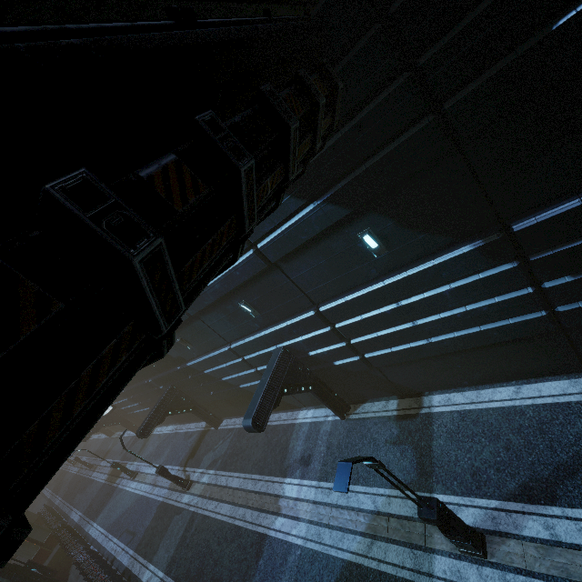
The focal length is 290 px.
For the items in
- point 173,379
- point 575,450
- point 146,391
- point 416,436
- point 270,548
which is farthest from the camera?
point 146,391

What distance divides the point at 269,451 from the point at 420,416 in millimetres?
8814

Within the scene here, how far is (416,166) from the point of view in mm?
6410

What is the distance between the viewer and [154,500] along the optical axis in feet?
69.3

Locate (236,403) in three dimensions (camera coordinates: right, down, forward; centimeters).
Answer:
(-365, 758, 1964)

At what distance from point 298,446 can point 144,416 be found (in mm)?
22670

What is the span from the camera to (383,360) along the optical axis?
11234mm

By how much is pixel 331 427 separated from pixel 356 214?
35.8 feet

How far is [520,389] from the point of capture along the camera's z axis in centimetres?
973

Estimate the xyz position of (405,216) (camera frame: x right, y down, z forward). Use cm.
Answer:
(292, -190, 745)

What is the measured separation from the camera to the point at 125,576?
17328 millimetres

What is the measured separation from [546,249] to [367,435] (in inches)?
378

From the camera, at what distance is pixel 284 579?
10758mm

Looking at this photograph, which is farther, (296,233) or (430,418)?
(430,418)

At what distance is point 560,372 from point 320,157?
9.86 metres

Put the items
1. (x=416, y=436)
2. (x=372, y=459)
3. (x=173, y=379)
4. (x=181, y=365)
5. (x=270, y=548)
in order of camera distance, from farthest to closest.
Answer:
(x=173, y=379) > (x=181, y=365) > (x=270, y=548) > (x=416, y=436) > (x=372, y=459)

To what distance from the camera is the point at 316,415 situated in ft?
51.4

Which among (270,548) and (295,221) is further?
(270,548)

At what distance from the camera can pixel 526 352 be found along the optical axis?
29.6 feet

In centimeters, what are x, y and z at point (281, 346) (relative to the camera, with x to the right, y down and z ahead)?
(-42, 244, 1291)

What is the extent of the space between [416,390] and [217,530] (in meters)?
12.3

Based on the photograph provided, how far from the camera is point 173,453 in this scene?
957 inches

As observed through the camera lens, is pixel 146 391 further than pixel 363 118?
Yes
